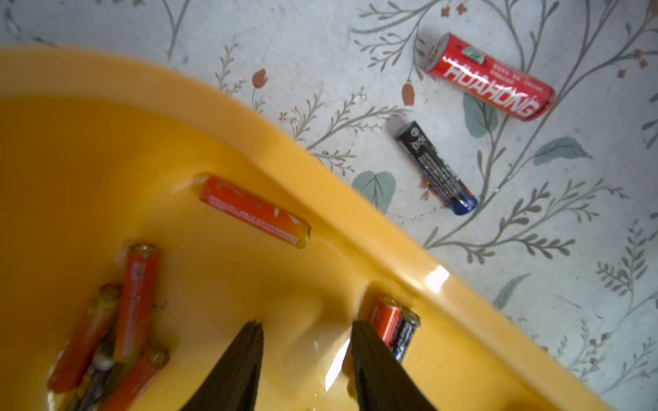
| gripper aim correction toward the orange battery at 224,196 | 0.033m to the left and 0.052m up |
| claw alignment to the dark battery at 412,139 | 0.038m to the right and 0.068m up |
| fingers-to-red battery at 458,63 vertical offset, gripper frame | 0.093m up |
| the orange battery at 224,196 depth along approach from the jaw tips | 0.015m |
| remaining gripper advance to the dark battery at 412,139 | 0.028m |
